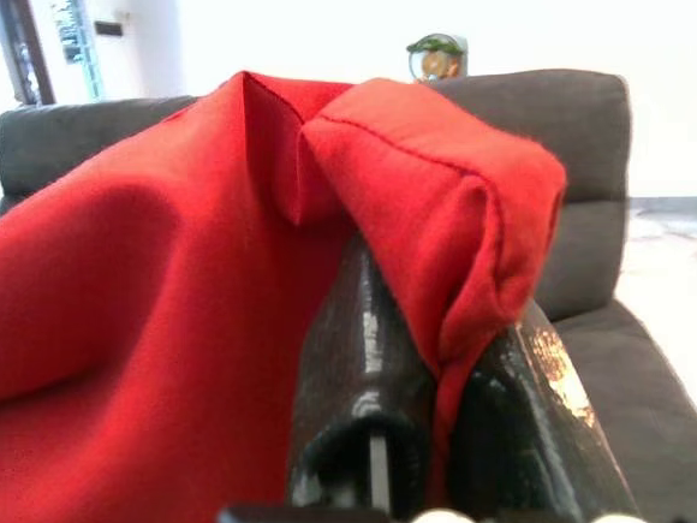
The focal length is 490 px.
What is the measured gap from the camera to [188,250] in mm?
75

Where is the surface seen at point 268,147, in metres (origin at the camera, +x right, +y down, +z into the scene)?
(-0.014, -0.020, 0.085)

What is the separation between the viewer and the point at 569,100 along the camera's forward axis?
31.74 inches

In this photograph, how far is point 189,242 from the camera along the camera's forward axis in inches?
2.96

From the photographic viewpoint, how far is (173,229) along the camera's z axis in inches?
2.89

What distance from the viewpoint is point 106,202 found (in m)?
0.072

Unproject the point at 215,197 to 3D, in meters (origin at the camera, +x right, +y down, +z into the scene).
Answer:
(-0.021, -0.010, 0.077)

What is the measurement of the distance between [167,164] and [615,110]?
35.18 inches

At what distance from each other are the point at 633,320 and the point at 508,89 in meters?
0.455

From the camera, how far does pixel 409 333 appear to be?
0.200 feet

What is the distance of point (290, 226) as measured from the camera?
85 millimetres

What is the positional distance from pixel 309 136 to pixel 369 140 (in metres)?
0.011

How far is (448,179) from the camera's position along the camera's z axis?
57mm

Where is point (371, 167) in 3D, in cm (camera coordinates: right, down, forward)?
(0.3, -1.2, 6.3)

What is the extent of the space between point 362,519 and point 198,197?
0.165ft

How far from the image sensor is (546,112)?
0.812 m

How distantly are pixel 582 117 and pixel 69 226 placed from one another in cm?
88.2
